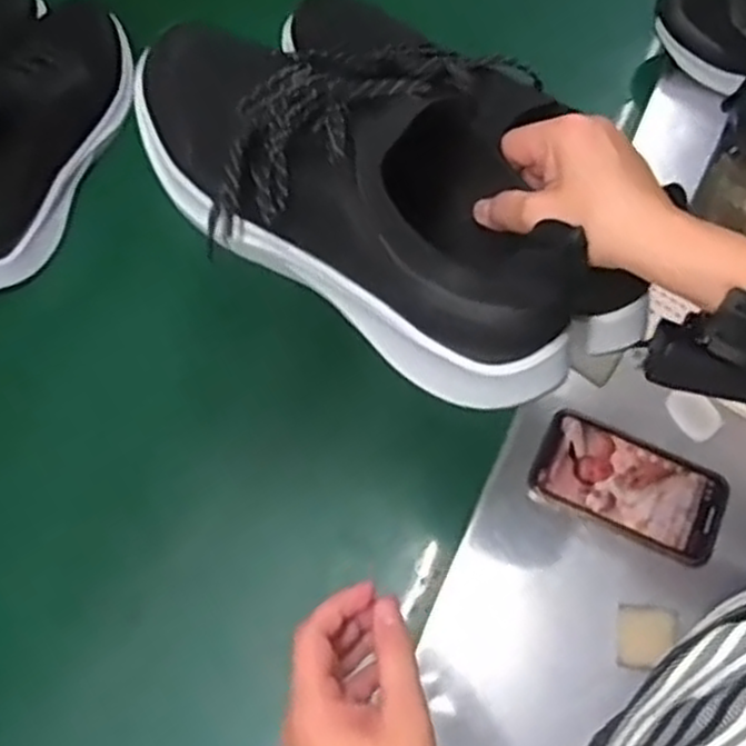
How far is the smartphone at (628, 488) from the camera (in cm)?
70.1
